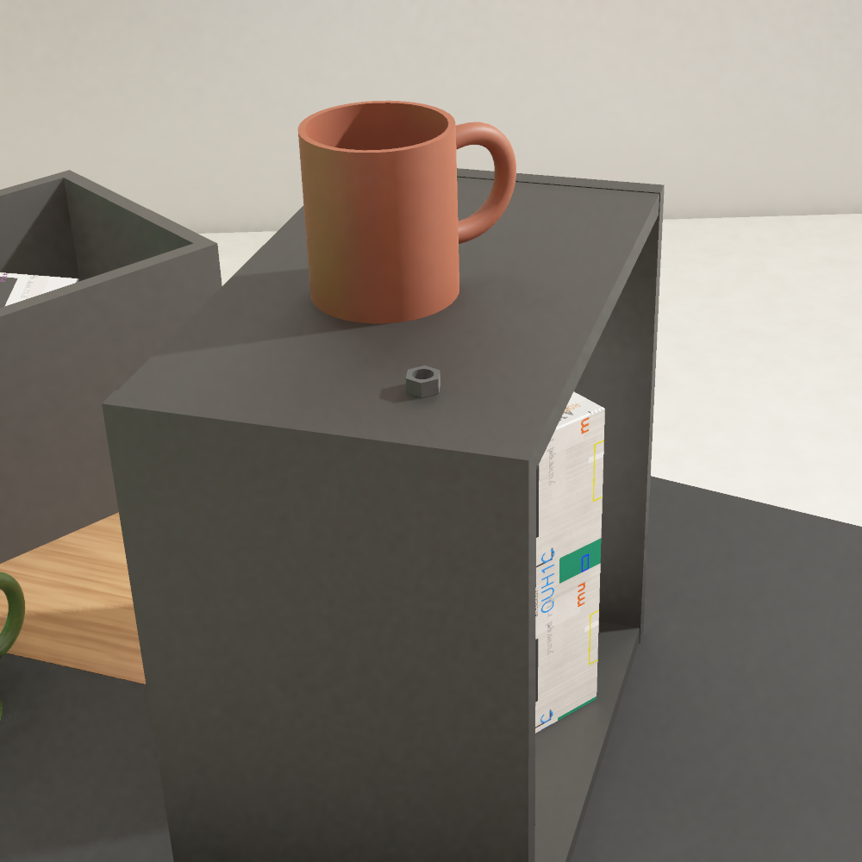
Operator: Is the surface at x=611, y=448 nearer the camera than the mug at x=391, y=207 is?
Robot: No.
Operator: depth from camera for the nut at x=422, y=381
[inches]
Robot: Looks like 23.7 inches.
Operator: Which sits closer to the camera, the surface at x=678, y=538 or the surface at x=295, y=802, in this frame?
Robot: The surface at x=295, y=802 is closer.
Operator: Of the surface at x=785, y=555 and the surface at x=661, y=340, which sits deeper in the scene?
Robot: The surface at x=661, y=340 is farther.
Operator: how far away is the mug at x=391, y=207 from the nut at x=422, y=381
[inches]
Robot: Best guess: 3.2 inches.
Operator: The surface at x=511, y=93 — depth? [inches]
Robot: I'd estimate 147.0 inches.
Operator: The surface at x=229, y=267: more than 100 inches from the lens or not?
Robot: Yes.
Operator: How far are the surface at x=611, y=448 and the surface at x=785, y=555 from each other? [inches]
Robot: Around 7.8 inches, point to point.
